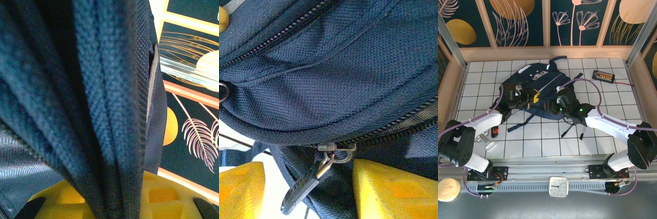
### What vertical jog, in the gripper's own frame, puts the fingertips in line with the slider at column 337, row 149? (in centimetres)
up: 1.7 cm

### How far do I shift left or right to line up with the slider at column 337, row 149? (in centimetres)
right: 1.1 cm

